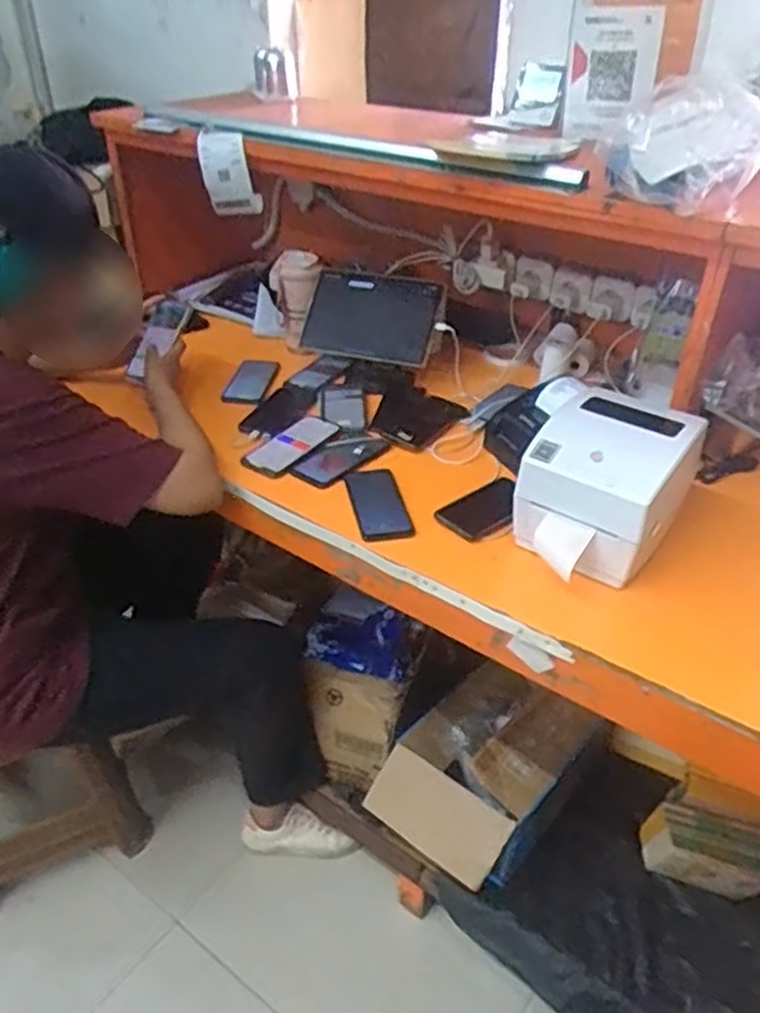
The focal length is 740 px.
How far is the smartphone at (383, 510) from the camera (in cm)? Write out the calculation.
Opposite edges: (368, 471), (390, 540)
True size parallel to the image plane ≈ 10.6 cm
Size in the image = sqrt((390 - 368)^2 + (540 - 471)^2) = 72 px
Depth = focal length * true size / size in the image = 740 * 10.6 / 72 = 108.9 cm
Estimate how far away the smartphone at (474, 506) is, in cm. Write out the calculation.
Opposite edges: (437, 522), (513, 481)
True size parallel to the image plane ≈ 12.5 cm
Size in the image = sqrt((513 - 437)^2 + (522 - 481)^2) = 86 px
Depth = focal length * true size / size in the image = 740 * 12.5 / 86 = 107.6 cm
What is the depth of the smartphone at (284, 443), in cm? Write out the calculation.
Opposite edges: (255, 471), (326, 421)
True size parallel to the image plane ≈ 14.1 cm
Size in the image = sqrt((326 - 255)^2 + (471 - 421)^2) = 87 px
Depth = focal length * true size / size in the image = 740 * 14.1 / 87 = 119.9 cm
